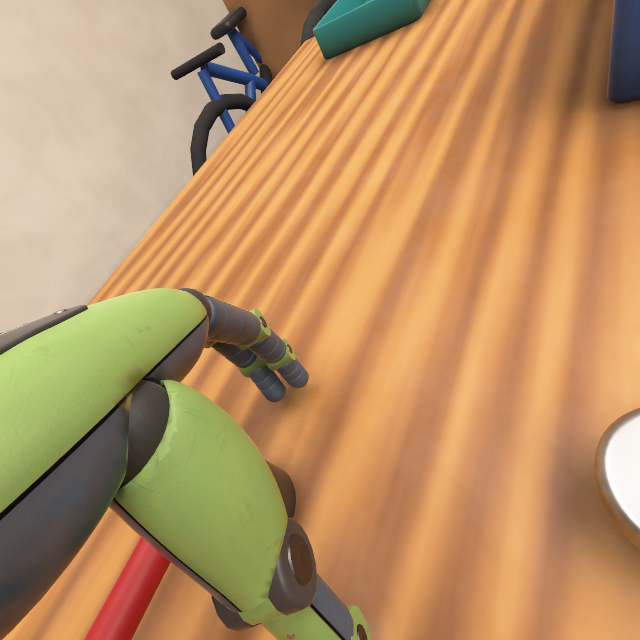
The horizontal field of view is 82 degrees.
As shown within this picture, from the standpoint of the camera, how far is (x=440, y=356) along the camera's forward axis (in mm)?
206

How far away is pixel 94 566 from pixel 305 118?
55.3 centimetres

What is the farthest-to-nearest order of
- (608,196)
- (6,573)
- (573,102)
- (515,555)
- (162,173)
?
(162,173), (573,102), (608,196), (515,555), (6,573)

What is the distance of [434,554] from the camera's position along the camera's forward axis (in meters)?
0.15

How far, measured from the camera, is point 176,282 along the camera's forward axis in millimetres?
412

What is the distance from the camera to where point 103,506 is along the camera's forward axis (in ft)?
0.20

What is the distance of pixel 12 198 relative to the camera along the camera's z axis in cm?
220.1

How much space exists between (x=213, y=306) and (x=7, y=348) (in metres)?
0.07

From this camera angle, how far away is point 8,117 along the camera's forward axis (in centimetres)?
216.2

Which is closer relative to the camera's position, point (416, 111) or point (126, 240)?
point (416, 111)

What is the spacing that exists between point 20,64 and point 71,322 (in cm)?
314.2

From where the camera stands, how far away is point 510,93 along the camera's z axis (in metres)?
0.33

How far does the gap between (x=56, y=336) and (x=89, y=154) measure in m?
3.11

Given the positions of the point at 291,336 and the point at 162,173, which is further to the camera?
the point at 162,173

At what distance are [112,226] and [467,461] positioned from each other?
10.019 ft

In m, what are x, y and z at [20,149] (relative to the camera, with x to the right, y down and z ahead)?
(-1.821, -1.036, 2.216)

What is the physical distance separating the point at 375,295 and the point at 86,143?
118.99 inches

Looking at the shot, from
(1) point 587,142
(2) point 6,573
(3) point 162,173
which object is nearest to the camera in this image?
(2) point 6,573

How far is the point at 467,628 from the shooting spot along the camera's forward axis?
13.5 cm

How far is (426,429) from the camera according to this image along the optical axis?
7.29 inches

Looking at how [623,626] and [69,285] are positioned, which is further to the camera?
[69,285]

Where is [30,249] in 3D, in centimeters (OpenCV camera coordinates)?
(-181.6, -44.2, 228.7)

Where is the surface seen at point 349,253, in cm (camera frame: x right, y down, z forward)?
(2.4, -5.4, 29.8)
